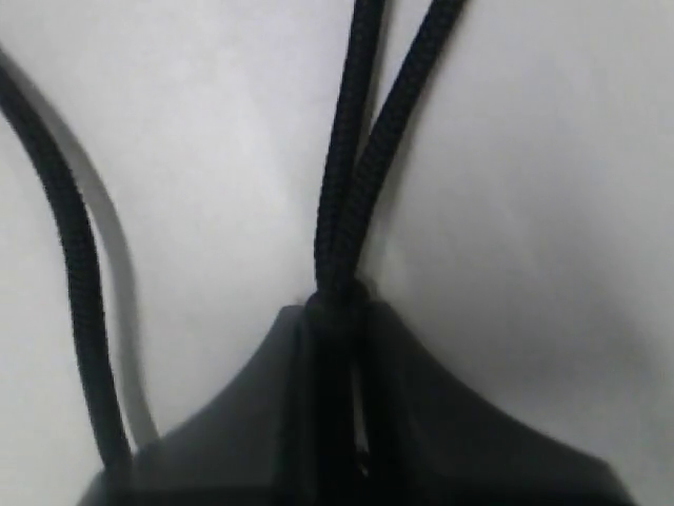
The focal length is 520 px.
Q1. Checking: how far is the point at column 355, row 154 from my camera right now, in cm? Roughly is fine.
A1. It's about 11 centimeters away.

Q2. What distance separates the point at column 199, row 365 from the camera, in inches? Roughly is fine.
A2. The camera is 5 inches from the point at column 199, row 365.

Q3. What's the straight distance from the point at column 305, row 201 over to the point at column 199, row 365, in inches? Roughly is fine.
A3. roughly 2 inches

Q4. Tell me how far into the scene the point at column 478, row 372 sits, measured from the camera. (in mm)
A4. The point at column 478, row 372 sits about 119 millimeters away.

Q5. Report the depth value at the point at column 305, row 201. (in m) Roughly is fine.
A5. Looks like 0.12 meters.

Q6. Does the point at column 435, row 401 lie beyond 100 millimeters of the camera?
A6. No

